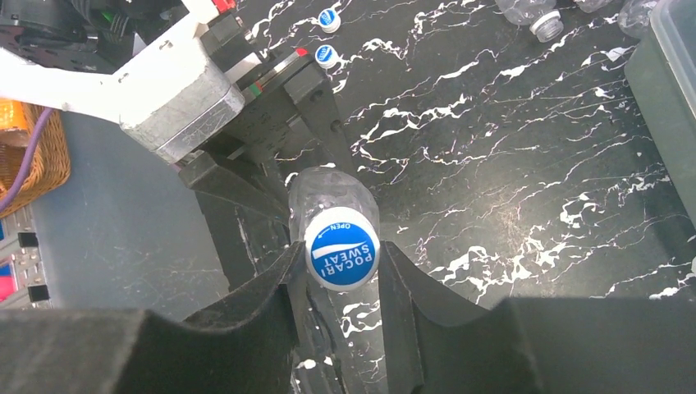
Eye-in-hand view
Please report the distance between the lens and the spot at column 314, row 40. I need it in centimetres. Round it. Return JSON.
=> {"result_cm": 54}
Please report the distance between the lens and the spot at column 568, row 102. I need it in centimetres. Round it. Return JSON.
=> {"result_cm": 42}
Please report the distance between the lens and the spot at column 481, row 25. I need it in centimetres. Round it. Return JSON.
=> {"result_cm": 46}
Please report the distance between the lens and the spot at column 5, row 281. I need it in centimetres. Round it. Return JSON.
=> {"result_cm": 71}
